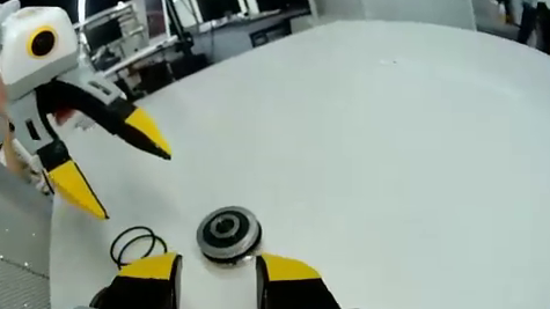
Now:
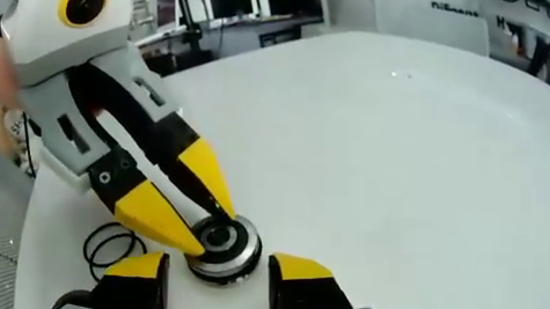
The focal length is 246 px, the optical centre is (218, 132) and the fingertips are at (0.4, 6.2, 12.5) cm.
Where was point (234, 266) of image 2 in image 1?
[238, 248]
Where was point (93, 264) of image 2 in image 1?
[120, 264]
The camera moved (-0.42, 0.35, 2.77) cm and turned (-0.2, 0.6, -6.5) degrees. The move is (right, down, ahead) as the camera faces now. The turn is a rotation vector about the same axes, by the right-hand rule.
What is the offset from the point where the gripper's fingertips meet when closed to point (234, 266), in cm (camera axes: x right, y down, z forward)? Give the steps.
Same point in image 1: (238, 248)
Lens distortion: too large to triangulate
Estimated depth ≈ 10.7 cm
Right of the camera ≈ 0.8 cm
Down from the camera ≈ 6.5 cm
Offset = (right, down, depth) - fingertips = (0.8, 6.5, 10.7) - (0.4, 6.2, 12.5) = (0.4, 0.3, -1.8) cm
Between the fingers? yes
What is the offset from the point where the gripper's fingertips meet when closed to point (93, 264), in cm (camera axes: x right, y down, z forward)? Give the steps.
Same point in image 1: (120, 264)
Lens distortion: too large to triangulate
Estimated depth ≈ 13.7 cm
Right of the camera ≈ -8.7 cm
Down from the camera ≈ 9.2 cm
Offset = (right, down, depth) - fingertips = (-8.7, 9.2, 13.7) - (0.4, 6.2, 12.5) = (-9.1, 3.0, 1.2) cm
Between the fingers? no
